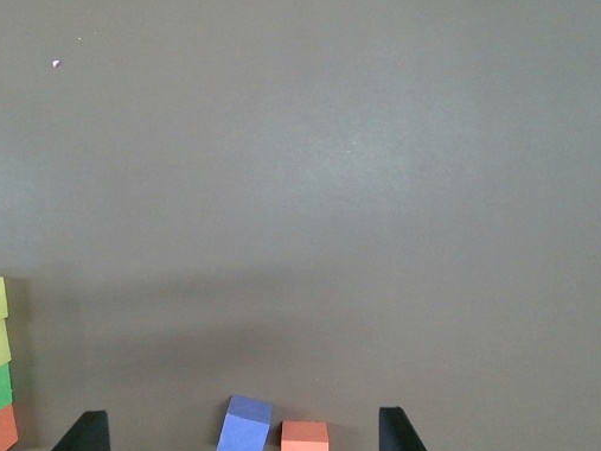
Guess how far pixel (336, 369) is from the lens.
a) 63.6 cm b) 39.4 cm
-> a) 63.6 cm
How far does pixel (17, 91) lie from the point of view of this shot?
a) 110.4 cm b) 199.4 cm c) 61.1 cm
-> c) 61.1 cm
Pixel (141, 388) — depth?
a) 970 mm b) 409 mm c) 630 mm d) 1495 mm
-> c) 630 mm
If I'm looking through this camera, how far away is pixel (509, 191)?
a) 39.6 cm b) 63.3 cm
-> b) 63.3 cm
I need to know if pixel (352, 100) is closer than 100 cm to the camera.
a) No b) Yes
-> b) Yes
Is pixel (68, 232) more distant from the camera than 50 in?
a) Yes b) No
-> b) No
